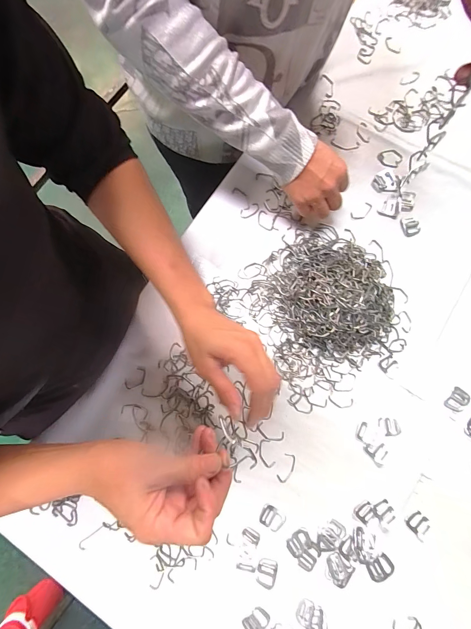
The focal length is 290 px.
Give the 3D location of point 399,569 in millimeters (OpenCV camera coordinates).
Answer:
(212, 328, 370)

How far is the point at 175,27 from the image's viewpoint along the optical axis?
0.876ft

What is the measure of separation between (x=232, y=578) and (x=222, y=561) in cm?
2.4

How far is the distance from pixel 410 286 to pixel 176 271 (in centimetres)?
36.6

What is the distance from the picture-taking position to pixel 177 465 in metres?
0.226

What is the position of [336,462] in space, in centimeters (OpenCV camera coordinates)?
(14.1, 20.6, 39.8)

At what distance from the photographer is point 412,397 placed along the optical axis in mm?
413

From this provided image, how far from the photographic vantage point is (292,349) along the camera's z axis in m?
0.424

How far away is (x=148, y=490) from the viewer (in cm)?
21.4

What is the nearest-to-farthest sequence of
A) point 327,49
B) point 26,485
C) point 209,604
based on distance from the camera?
point 26,485 → point 209,604 → point 327,49

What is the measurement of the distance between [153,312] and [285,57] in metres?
0.389

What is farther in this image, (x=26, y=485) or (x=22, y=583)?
(x=22, y=583)

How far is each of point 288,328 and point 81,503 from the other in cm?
38.1

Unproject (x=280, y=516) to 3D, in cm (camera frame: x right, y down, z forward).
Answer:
(6.1, 27.2, 38.6)

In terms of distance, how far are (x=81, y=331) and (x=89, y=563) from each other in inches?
12.55

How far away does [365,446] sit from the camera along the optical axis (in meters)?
0.401

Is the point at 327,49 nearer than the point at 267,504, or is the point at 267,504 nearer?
the point at 267,504

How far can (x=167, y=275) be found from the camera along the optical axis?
28.9 cm

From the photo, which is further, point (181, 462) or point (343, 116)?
point (343, 116)

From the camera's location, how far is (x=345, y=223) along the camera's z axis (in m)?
0.462

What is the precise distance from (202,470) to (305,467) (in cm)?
22.9

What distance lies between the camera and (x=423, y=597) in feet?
1.199

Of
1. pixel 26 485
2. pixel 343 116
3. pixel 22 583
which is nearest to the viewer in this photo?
pixel 26 485
